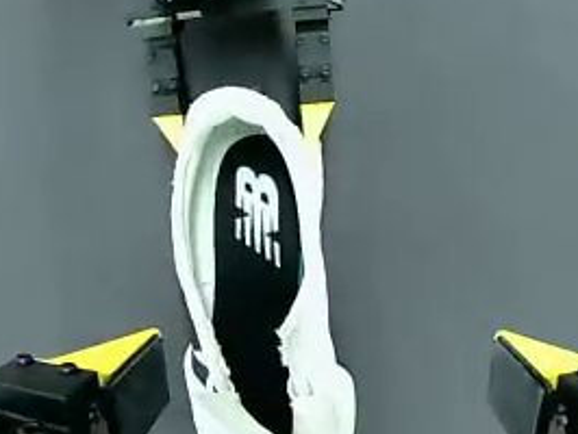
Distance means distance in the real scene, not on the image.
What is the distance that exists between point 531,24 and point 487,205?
0.507ft

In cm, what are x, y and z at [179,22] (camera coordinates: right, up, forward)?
(-7.1, 12.0, 26.2)

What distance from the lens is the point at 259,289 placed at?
0.276 m

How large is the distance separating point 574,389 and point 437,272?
0.798 ft

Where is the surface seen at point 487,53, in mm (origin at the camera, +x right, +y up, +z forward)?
(151, 124, 309)

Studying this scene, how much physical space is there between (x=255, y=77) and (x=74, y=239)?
0.612 feet

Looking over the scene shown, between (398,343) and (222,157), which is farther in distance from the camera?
(398,343)

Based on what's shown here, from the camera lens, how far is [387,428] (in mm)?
315

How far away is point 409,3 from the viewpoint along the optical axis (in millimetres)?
312

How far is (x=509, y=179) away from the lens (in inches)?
12.18

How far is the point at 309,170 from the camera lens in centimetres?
25.0

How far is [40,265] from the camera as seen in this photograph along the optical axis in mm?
331

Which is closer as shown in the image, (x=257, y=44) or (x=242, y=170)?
(x=242, y=170)

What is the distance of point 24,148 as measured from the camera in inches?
13.03

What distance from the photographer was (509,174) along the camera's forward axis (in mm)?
309

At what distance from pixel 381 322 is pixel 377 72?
18.0 centimetres

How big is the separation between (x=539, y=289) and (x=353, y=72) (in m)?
0.218

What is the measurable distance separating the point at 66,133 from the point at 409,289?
0.288m

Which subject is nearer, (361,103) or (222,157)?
(222,157)

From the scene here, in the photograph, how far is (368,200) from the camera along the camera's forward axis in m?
0.316

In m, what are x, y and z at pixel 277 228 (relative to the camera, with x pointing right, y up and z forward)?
(-0.007, -0.007, 0.272)
